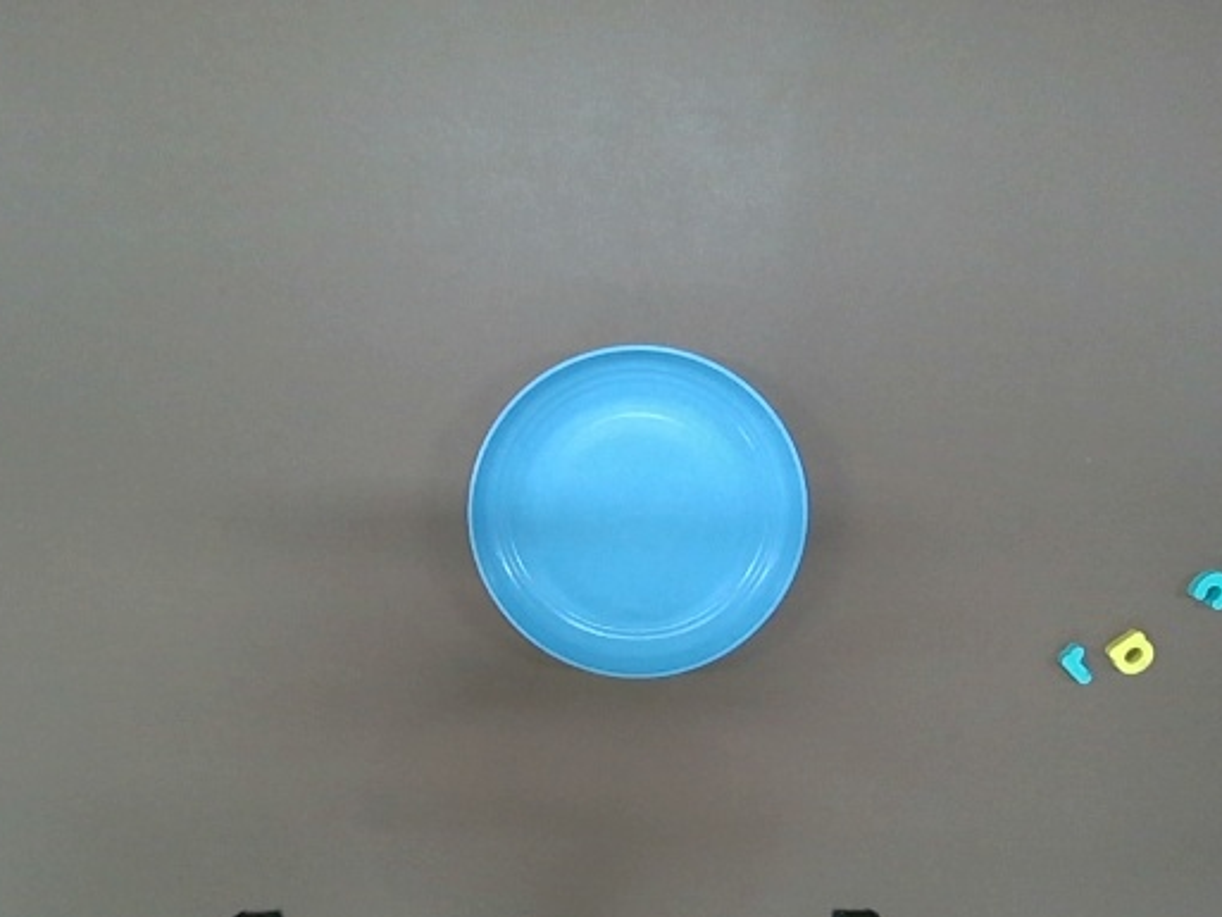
Query: How wide does the blue plate seen at [637, 489] measure in cm?
Result: Around 20cm
